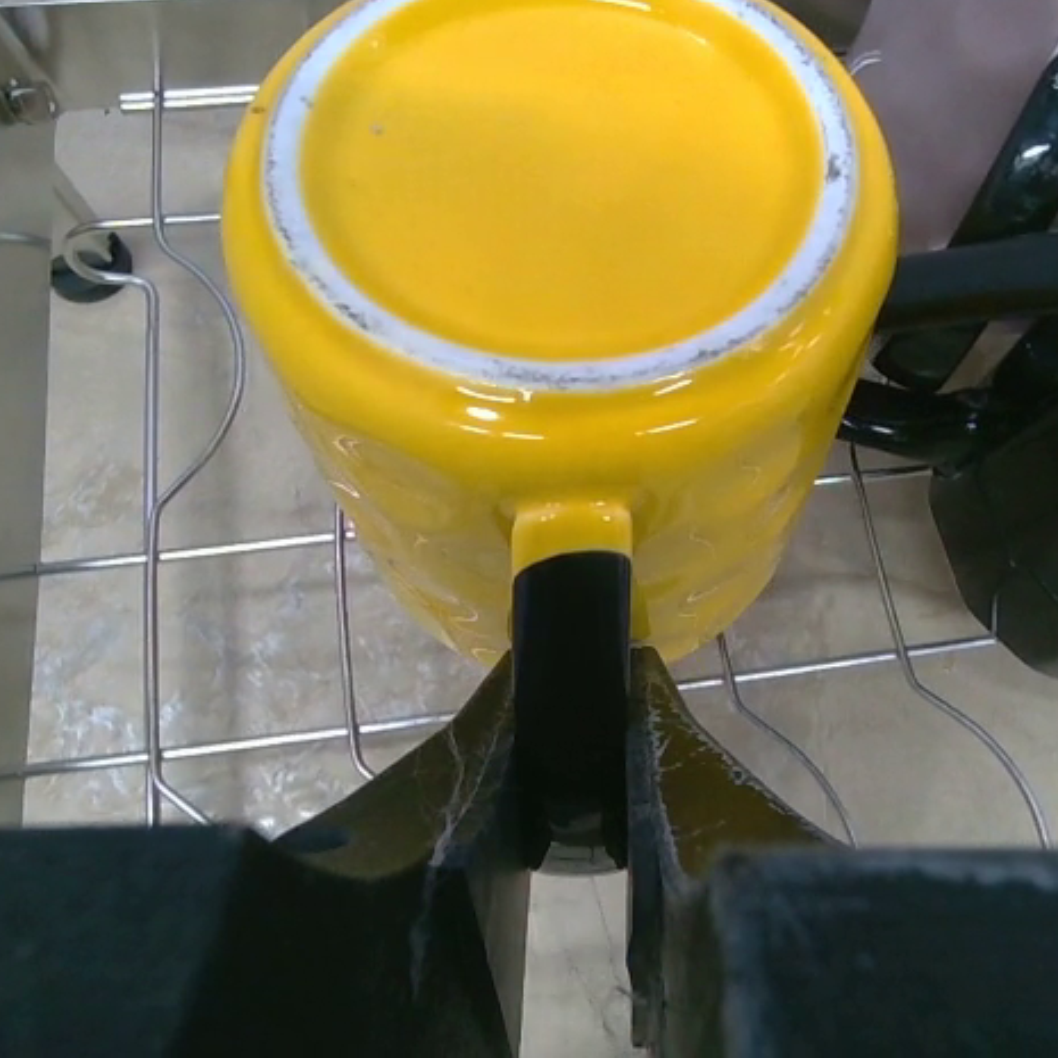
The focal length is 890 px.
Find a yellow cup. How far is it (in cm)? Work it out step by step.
Location: (560, 217)
Endpoints: (244, 313), (874, 313)
Apparent size = 874 − 244 = 630 px
Real size ≈ 6.8 cm
Distance from the camera = focal length × real size / apparent size = 890 × 6.8 / 630 = 9.6 cm
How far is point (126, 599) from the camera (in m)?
0.225
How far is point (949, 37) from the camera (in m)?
0.157
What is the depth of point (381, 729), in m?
0.218
